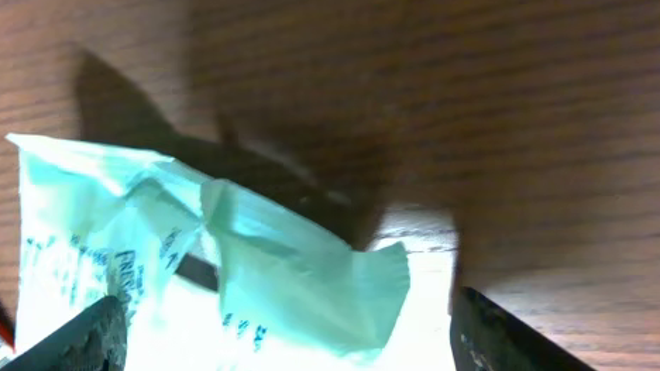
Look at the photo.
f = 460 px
<question>How far is pixel (x=157, y=243) from where the picture was taken (centimetres)? No need to be exact. Just the number.</question>
<answer>9</answer>
<question>Tell me the distance from the camera to pixel (x=463, y=275). Measure in centimetres. No need to be exact. Just the number.</question>
<answer>10</answer>
<question>Distance from pixel (x=318, y=299) to pixel (x=368, y=93) (centimetres)? No need to be exact. Just the number.</question>
<answer>4</answer>
<question>camera to pixel (x=638, y=308) distance pls
Measure in centimetres. No need to be exact. Just the number.</question>
<answer>10</answer>
<question>How much distance separates the camera from pixel (x=368, y=93) (centimetres)? No need to be exact. Just the number.</question>
<answer>9</answer>
<question>Depth reading at pixel (x=109, y=178) (centimetres)? No need to be exact. Just the number.</question>
<answer>10</answer>
<question>How far is pixel (x=109, y=178) to pixel (x=224, y=106) (centimetres)? No need to be exact. Just the number.</question>
<answer>3</answer>
